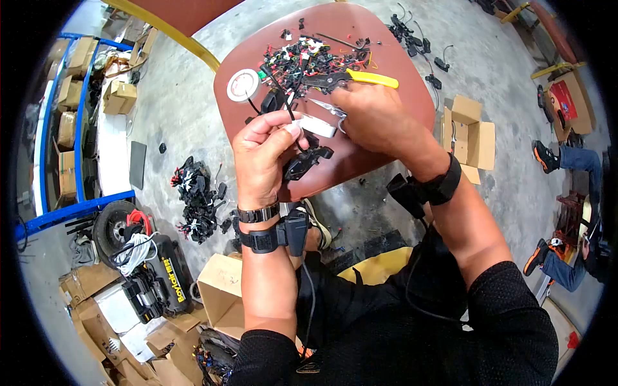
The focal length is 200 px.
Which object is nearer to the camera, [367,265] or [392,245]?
[367,265]

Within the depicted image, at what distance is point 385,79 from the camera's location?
27.5cm

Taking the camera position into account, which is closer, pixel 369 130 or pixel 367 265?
pixel 369 130

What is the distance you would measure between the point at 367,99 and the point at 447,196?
0.496ft

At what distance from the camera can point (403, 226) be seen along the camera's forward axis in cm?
76.4

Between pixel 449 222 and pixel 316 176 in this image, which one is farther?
pixel 316 176

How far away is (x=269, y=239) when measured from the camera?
269mm

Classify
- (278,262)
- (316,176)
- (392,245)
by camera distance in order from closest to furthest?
1. (278,262)
2. (316,176)
3. (392,245)

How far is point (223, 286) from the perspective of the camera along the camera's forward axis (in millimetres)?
638

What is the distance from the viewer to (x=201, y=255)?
101.0cm

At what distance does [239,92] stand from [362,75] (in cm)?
22.8

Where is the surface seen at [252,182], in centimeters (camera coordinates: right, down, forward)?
(-7.3, -1.7, 22.8)

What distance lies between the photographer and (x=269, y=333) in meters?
0.251

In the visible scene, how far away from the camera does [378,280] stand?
506mm

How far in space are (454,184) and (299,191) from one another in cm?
24.9

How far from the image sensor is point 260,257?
0.272 meters

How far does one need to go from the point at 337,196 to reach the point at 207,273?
62.5 centimetres

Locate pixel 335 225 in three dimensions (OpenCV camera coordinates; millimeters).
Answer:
(89, 121, 815)

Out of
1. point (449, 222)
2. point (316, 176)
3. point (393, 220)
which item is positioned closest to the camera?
point (449, 222)

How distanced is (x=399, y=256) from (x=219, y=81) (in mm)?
658

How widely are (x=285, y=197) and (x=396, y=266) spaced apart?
0.378 metres

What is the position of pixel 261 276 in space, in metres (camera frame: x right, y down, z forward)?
(-0.080, 0.121, 0.273)

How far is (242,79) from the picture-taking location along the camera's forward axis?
31.7 centimetres
